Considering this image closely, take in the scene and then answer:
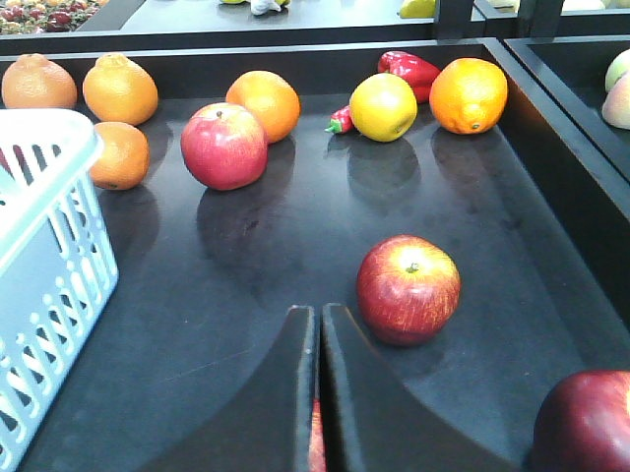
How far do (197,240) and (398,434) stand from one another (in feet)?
1.493

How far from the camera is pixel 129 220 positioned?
0.536 meters

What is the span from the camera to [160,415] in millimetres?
352

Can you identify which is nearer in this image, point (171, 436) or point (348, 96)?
point (171, 436)

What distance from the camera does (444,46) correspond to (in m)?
0.734

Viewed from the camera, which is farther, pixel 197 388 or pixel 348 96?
pixel 348 96

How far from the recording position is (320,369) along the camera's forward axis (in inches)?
4.30

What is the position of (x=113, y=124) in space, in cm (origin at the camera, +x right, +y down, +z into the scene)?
(-22.4, -11.0, 55.5)

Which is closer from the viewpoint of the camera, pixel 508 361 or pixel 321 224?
pixel 508 361

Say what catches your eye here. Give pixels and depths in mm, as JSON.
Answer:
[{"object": "red pepper", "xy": [409, 69], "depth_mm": 696}, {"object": "lemon", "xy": [383, 107], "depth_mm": 594}, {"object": "red apple", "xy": [409, 287], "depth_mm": 338}]

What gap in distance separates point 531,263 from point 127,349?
363 millimetres

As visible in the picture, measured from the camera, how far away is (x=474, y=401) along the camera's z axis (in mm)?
350

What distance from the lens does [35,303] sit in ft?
1.041

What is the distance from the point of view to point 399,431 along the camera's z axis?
0.222ft

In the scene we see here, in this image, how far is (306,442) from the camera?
2.63 inches

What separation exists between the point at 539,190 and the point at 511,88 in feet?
0.498

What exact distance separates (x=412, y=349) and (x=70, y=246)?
268 millimetres

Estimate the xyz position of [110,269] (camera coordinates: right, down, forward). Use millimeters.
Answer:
(-177, 43, 433)
